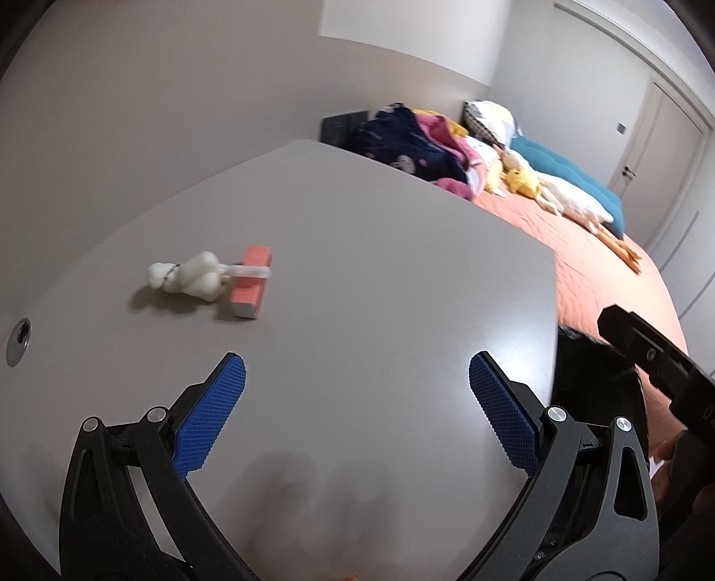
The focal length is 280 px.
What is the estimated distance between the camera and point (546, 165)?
1.345m

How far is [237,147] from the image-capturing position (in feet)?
1.186

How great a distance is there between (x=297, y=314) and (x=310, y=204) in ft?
0.542

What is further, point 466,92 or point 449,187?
point 466,92

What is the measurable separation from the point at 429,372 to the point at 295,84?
47.6 centimetres

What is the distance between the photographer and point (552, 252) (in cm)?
35.5

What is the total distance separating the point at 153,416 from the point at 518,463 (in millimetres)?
112

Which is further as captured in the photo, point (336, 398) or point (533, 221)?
point (533, 221)

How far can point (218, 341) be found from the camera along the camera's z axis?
0.188 m

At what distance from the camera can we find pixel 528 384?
200 millimetres

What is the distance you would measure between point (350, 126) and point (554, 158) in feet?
5.672

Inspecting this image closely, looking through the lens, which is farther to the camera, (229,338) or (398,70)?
(398,70)

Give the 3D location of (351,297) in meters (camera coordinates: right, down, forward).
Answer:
(-0.006, 0.010, 0.237)

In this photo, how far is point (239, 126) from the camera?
339 mm

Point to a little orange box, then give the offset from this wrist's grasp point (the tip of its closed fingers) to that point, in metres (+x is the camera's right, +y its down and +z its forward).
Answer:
(253,286), offset (-0.082, -0.034, 0.074)

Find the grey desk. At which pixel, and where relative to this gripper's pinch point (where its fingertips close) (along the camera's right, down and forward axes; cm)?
(380, 268), offset (2.1, -5.1, 13.6)

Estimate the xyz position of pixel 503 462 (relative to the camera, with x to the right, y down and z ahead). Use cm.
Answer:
(10.6, 13.1, 15.3)

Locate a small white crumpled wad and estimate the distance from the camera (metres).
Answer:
(188, 279), 0.182 metres

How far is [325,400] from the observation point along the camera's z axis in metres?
0.174

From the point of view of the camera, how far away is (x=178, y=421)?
0.062 metres
